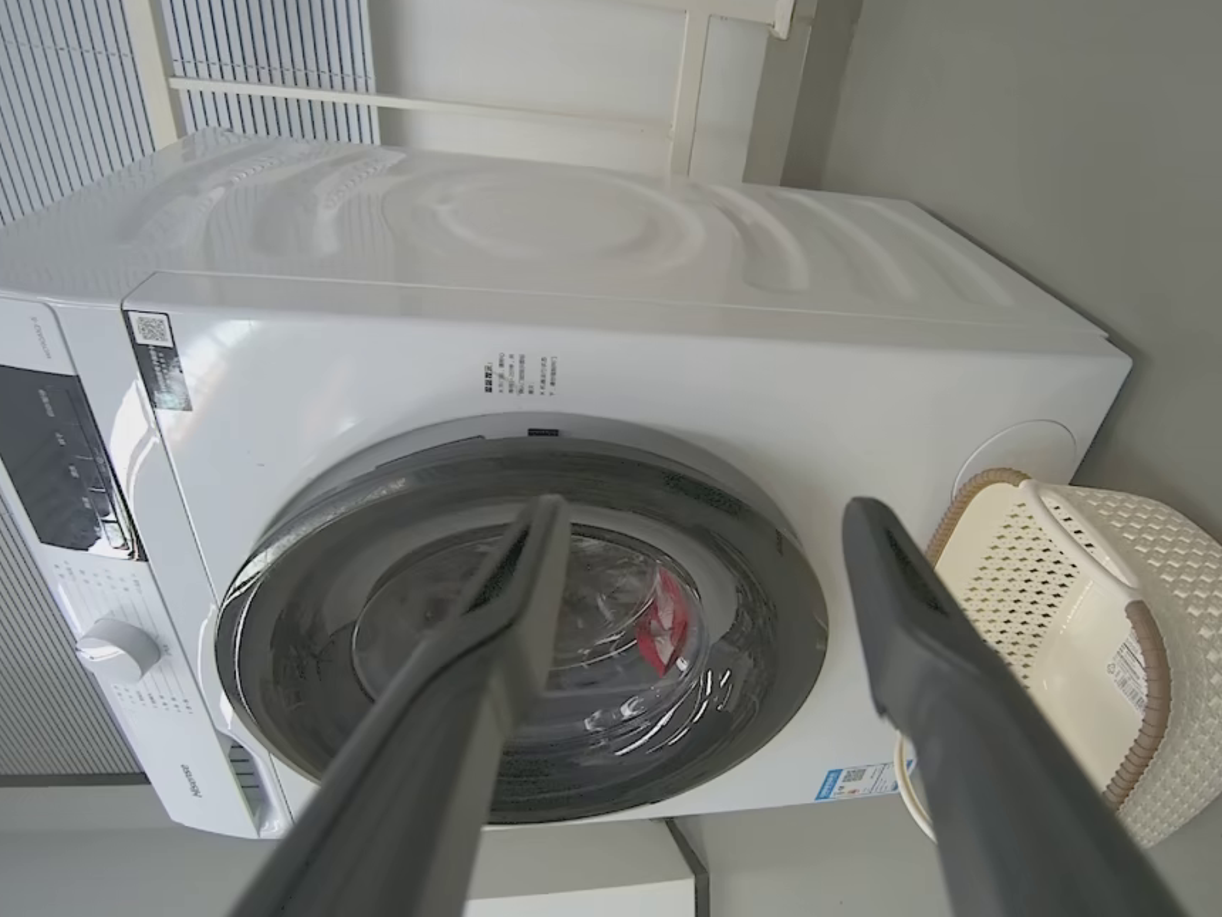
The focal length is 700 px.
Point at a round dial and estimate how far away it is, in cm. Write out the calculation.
Pixel: (115, 651)
Edge pixels: (92, 625), (142, 675)
Size in the image = sqrt((142 - 92)**2 + (675 - 625)**2) = 71 px
True size ~ 5.3 cm
Distance = focal length * true size / size in the image = 700 * 5.3 / 71 = 52.3 cm
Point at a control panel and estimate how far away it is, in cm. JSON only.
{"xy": [44, 447], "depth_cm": 44.2}
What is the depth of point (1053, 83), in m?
0.61
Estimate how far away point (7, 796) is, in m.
1.57
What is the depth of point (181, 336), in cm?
40.4
